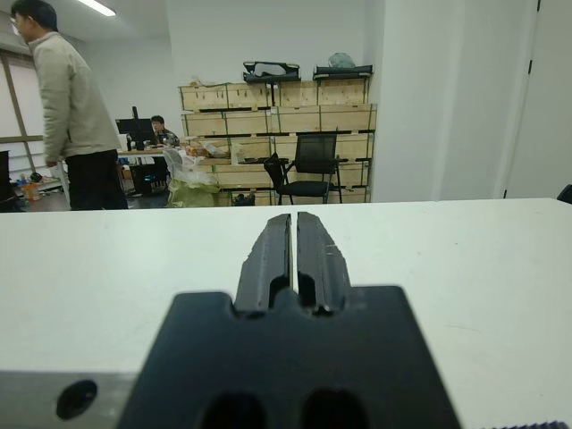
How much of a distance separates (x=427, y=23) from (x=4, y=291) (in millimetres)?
3150

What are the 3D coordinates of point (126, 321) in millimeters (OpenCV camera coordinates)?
(-149, 81, 234)

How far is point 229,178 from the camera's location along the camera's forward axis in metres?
2.928

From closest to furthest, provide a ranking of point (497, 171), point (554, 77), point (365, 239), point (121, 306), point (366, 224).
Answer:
point (121, 306), point (365, 239), point (366, 224), point (554, 77), point (497, 171)

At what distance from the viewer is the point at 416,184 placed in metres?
2.800

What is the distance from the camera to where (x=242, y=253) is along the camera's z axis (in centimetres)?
36.2

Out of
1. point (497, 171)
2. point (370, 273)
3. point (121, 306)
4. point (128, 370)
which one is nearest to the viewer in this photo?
point (128, 370)

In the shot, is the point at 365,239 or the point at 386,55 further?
the point at 386,55

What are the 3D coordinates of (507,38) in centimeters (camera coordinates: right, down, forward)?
(189.9, -170.9, 229.8)

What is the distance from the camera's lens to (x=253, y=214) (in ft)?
1.750

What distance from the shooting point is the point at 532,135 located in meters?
2.370

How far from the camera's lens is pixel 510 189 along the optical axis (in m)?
2.656

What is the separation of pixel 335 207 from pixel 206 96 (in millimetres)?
3125

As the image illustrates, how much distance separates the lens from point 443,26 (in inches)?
90.90

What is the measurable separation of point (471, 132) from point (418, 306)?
3027 millimetres

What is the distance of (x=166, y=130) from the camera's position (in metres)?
3.918

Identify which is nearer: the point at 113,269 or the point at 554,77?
the point at 113,269

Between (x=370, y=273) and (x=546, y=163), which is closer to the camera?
(x=370, y=273)

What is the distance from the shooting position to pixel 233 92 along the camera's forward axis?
3.015 metres

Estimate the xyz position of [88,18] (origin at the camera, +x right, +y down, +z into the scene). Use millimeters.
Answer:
(-2814, -2879, 3472)

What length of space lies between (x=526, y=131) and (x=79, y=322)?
3364 mm

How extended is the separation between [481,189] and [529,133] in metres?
0.621

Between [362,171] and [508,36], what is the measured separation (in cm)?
172.1
